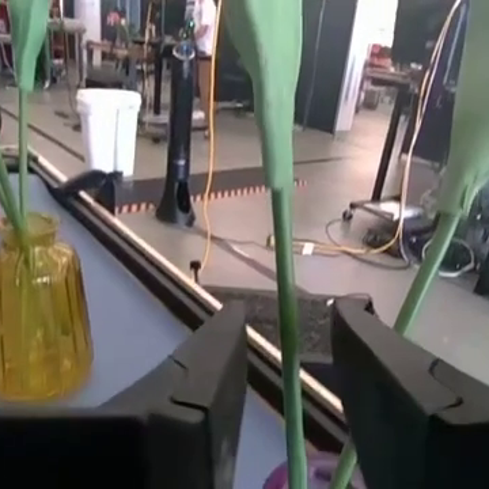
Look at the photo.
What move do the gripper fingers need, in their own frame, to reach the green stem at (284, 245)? The fingertips need to go 2 mm to the left, 19 mm up and 4 mm forward.
